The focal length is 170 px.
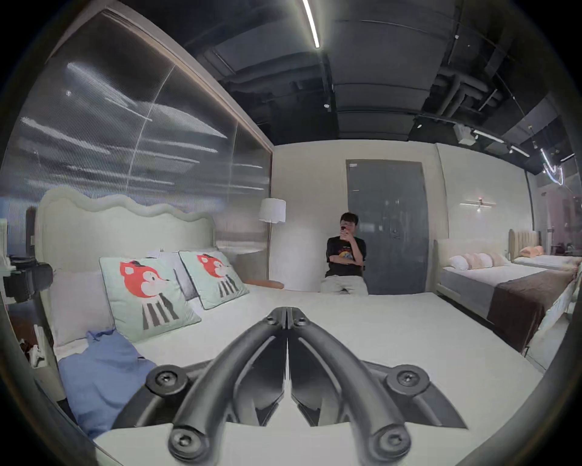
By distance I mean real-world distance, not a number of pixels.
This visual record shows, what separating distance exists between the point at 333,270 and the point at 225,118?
2.229 meters

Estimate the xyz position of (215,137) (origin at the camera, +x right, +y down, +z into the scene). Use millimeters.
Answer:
(-859, -1095, 1644)

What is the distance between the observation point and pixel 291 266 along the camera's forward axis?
294.3 centimetres

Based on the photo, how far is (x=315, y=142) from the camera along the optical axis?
2971mm

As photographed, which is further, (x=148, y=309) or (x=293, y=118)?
(x=293, y=118)

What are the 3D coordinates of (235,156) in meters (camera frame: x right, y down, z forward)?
(-0.732, -1.022, 2.063)

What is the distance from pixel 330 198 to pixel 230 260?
1895mm

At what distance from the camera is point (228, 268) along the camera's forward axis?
1.187m

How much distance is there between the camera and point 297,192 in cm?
301.2

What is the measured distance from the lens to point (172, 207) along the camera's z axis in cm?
115.4

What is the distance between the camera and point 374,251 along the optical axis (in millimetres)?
2624

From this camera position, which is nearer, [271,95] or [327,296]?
[327,296]

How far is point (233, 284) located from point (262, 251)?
1.698 m

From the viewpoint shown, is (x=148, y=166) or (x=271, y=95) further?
(x=271, y=95)

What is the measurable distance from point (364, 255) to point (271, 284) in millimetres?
1083

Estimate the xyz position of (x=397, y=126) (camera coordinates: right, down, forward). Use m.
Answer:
(1.773, -1.783, 2.144)

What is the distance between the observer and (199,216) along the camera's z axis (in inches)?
56.88

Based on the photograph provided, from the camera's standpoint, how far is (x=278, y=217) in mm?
2304

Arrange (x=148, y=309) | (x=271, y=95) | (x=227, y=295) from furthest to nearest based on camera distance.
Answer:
(x=271, y=95) > (x=227, y=295) > (x=148, y=309)

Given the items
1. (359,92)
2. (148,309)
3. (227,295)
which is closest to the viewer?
(148,309)

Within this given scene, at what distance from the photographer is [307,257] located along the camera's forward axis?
289.1 cm

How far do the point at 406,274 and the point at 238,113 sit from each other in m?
3.582

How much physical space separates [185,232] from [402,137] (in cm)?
356.9
